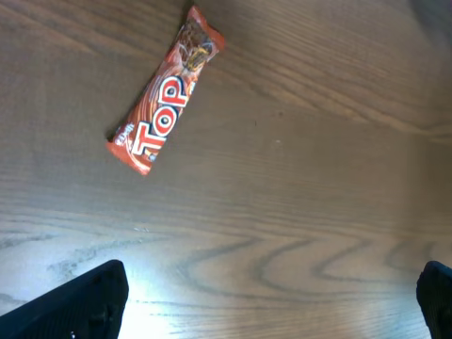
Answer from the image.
Q1. Tool tip moves 500 mm along its heading. Still short of the bar near (167, 93) afterwards? Return a boolean.
A1. False

Q2. distance left right from fingers to the bar near (167, 93)?
A2. About 108 mm left.

